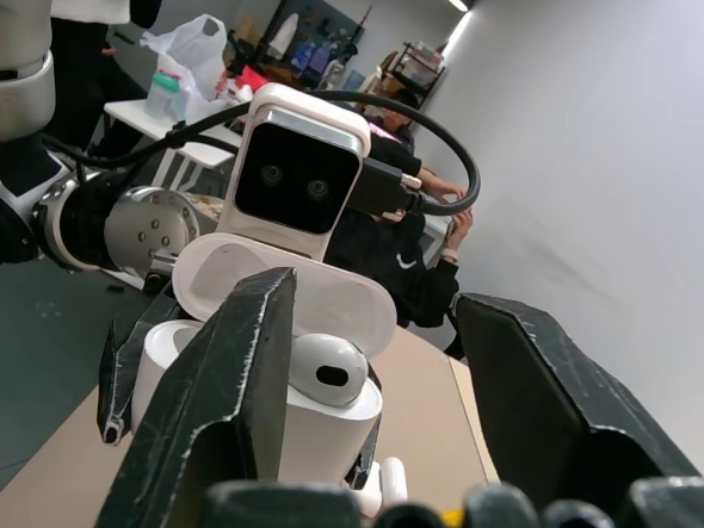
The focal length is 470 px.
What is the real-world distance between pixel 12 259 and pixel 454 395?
0.52 m

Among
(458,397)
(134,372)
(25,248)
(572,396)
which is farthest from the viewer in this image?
(458,397)

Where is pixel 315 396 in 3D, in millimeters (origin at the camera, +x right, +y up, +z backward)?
(-9, -32, -113)

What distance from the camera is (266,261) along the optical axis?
146mm

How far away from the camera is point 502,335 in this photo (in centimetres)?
7.9

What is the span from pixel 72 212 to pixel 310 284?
0.20m

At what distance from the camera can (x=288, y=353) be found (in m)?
0.09

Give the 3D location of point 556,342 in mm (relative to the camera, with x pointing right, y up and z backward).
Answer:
(31, -12, -71)

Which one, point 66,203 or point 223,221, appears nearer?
point 223,221

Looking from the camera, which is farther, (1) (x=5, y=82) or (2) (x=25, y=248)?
(2) (x=25, y=248)

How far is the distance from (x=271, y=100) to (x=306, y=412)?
0.330 ft

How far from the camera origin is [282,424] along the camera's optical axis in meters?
0.08

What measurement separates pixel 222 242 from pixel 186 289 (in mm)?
18

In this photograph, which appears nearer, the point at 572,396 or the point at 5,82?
the point at 572,396

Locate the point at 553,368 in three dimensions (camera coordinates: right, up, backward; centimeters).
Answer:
(2.8, -1.5, -6.6)

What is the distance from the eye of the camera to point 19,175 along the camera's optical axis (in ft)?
0.91

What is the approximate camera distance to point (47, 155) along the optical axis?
292mm

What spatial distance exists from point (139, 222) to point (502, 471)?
0.24 metres

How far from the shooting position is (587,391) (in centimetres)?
6.3

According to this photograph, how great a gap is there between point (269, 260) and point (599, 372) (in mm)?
101

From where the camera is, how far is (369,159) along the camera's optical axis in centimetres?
18.0

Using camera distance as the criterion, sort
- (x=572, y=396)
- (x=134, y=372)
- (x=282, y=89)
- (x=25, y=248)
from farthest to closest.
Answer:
(x=25, y=248) > (x=282, y=89) > (x=134, y=372) > (x=572, y=396)

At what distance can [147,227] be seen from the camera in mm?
258
